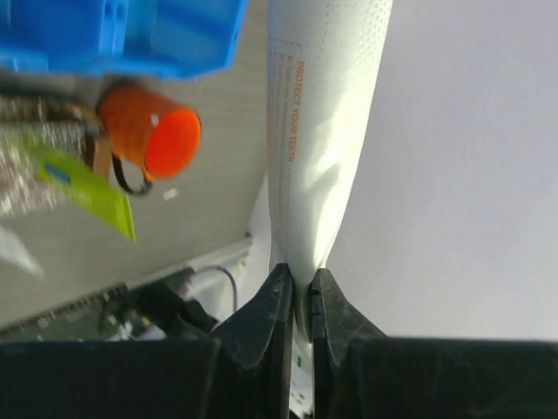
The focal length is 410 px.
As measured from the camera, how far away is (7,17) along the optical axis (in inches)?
14.17

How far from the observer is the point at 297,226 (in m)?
0.125

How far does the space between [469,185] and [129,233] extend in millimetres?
611

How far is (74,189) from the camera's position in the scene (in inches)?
13.20

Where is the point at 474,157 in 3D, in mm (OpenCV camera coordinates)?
(352, -93, 714)

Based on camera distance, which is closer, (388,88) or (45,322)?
(45,322)

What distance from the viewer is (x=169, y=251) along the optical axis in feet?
2.384

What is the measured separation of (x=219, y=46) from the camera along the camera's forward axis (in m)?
0.442

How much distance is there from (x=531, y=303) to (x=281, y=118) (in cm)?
77.3

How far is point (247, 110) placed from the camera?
720mm

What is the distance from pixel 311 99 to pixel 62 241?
50.1 centimetres

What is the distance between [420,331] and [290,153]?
79.4cm

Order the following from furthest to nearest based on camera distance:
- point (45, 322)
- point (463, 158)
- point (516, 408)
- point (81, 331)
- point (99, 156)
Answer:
point (463, 158)
point (81, 331)
point (45, 322)
point (99, 156)
point (516, 408)

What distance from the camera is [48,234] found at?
502mm

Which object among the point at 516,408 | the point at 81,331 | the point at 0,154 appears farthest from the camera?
the point at 81,331

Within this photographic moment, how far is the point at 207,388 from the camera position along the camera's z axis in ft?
0.116

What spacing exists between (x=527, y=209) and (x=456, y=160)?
14.9 cm

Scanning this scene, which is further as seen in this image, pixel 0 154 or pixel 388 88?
pixel 388 88

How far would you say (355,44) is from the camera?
0.106 metres

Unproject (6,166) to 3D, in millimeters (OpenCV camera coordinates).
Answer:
(-208, -33, 326)

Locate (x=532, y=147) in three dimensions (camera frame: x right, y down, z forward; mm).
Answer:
(433, -106, 668)

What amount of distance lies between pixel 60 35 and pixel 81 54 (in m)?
0.028
